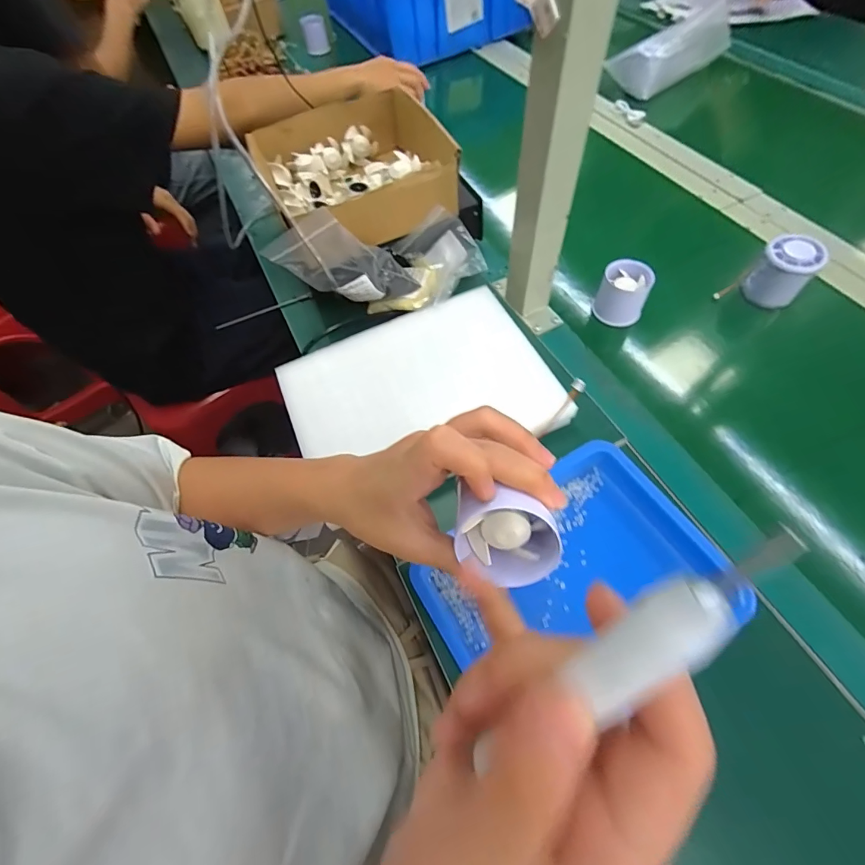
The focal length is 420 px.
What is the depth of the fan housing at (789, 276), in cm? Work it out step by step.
Opposite edges: (811, 237), (752, 304)
Real size: about 10.1 cm
Apparent size = sqrt((811 - 752)^2 + (304 - 237)^2) = 89 px
Distance from the camera = focal length * real size / apparent size = 420 * 10.1 / 89 = 47.7 cm
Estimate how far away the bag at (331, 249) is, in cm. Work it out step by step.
Opposite edges: (302, 216), (412, 293)
Real size: about 14.4 cm
Apparent size = sqrt((412 - 302)^2 + (293 - 216)^2) = 134 px
Distance from the camera = focal length * real size / apparent size = 420 * 14.4 / 134 = 45.1 cm
